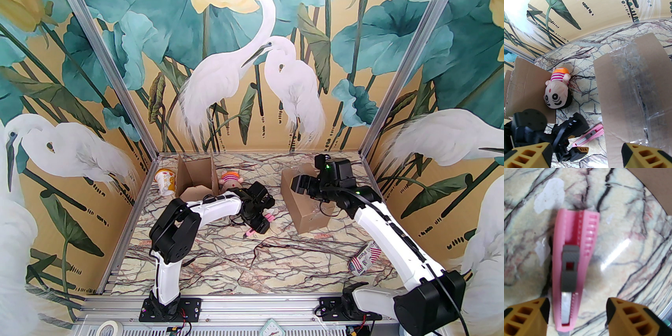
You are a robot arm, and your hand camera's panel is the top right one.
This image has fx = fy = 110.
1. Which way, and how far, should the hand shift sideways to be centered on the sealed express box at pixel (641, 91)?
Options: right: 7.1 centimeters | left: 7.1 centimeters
right: 7.1 centimeters
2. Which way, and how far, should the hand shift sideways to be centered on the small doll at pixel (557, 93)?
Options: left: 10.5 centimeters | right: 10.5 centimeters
left: 10.5 centimeters
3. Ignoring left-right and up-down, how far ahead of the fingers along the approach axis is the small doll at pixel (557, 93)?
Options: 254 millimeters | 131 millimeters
254 millimeters
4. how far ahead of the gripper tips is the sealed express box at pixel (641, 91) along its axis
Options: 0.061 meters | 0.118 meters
0.061 meters
